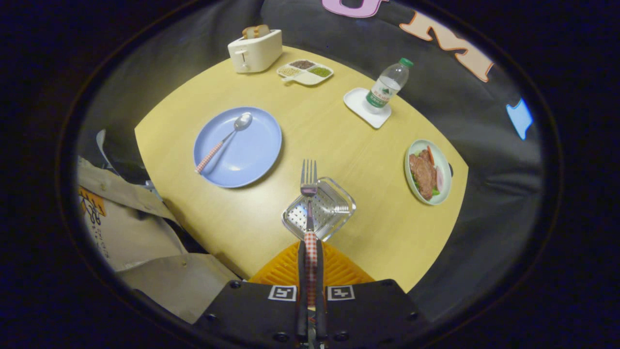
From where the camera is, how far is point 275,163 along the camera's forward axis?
1.101 ft

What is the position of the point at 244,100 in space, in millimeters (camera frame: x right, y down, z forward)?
(-196, -260, 363)

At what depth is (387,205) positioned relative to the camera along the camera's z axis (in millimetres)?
347

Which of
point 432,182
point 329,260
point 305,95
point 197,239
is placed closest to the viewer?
point 329,260

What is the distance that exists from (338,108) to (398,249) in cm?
45.8

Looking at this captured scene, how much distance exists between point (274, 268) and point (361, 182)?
0.301 meters

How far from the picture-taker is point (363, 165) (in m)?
0.361

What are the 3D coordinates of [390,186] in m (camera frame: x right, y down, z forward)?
(0.187, 0.017, 0.358)

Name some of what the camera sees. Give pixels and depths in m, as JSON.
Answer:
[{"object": "round pale-wood table", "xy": [339, 140], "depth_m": 0.368}, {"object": "square perforated-metal cutlery holder", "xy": [334, 213], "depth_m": 0.313}, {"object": "smooth blue plate", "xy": [256, 155], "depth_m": 0.326}, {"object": "checked-handled steel fork", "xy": [308, 194], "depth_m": 0.219}]

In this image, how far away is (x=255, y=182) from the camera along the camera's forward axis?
1.056 feet

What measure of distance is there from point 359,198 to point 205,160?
0.356m

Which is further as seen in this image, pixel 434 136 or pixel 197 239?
pixel 434 136

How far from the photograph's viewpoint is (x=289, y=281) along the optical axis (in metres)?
0.076

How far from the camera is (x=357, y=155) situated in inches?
14.38

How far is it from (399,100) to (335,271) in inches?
23.88

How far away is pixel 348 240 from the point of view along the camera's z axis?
319mm

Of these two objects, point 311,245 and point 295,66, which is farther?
point 295,66

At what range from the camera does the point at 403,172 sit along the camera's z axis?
37.2 cm
